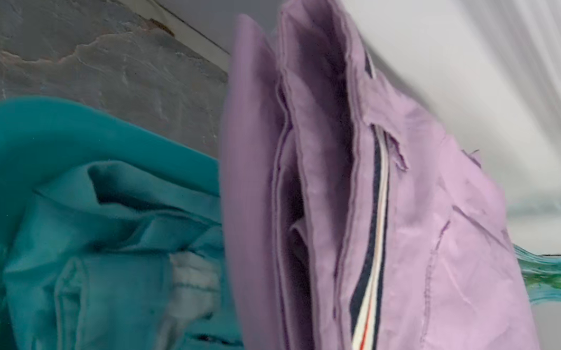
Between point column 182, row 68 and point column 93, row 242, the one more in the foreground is point column 93, row 242.
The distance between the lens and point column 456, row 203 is 7.5 in.
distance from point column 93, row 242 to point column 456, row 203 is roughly 7.3 in
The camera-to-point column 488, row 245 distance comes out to 7.5 in.
